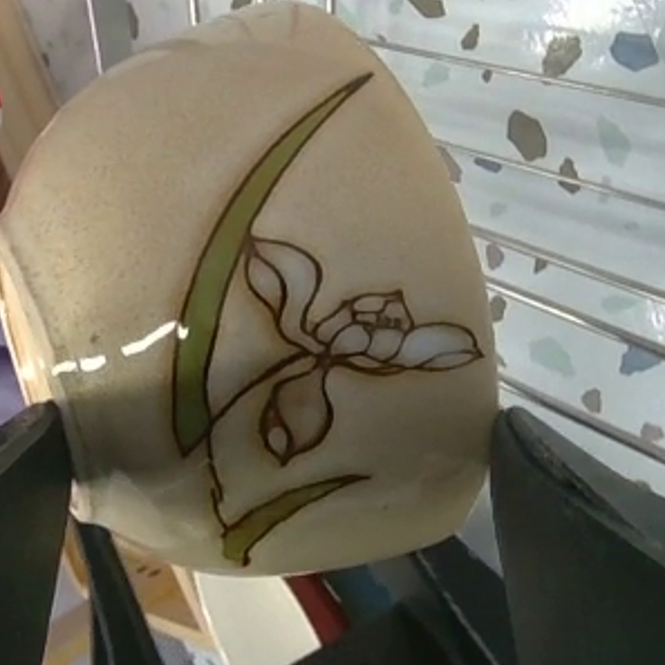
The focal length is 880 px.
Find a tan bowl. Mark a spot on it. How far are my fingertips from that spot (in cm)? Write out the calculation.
Where the fingertips would meet: at (280, 428), depth ≈ 14.9 cm
Tan bowl: at (238, 285), depth ≈ 13.3 cm
Ahead = object depth - fingertip depth = 13.3 - 14.9 = -1.6 cm
Right of the fingertips ≈ -0.6 cm
Down from the fingertips ≈ -2.3 cm
Distance = √(ahead² + right² + down²) = √((-1.6)² + (-0.6)² + (-2.3)²) = 2.9 cm
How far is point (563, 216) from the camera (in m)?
0.31
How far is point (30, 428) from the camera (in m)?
0.13
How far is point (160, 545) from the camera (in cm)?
14.5
